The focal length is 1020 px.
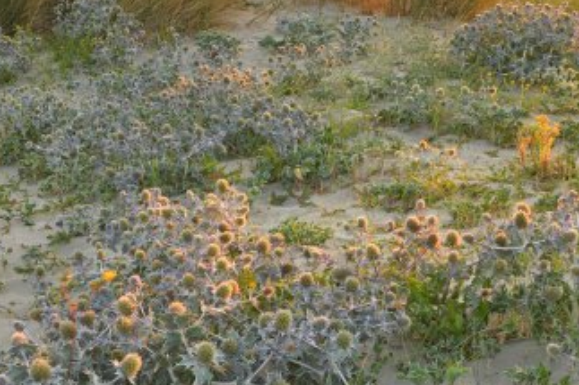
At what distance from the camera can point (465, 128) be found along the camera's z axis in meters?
6.27

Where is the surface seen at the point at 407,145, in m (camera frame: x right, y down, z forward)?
(0.69, -0.27, 6.00)

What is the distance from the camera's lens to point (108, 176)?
18.3 feet

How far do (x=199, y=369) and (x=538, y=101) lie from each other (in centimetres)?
437

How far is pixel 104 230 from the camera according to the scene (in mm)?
4515

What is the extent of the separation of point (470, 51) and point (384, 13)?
2288 millimetres

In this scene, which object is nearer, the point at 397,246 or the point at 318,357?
the point at 318,357

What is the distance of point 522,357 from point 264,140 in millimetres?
2694

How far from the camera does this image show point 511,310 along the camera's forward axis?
12.5 ft

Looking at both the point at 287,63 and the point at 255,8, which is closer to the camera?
the point at 287,63

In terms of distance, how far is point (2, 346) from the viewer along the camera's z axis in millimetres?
4039

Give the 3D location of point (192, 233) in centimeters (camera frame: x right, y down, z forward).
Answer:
(-37, 16, 388)

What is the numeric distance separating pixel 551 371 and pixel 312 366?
2.77 ft

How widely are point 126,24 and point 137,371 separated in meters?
5.70

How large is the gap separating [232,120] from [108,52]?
2176 mm

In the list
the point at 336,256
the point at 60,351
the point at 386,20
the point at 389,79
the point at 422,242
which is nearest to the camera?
the point at 60,351

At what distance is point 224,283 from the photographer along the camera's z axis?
3399 mm

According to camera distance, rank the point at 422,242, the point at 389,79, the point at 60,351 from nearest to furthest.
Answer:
the point at 60,351
the point at 422,242
the point at 389,79

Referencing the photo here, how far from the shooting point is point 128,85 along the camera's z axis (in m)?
7.05

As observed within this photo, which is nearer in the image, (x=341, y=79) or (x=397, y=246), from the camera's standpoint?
(x=397, y=246)

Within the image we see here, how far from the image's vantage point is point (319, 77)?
7.42m

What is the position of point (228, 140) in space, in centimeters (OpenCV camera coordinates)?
(-36, -31, 606)

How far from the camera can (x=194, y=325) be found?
10.7 feet
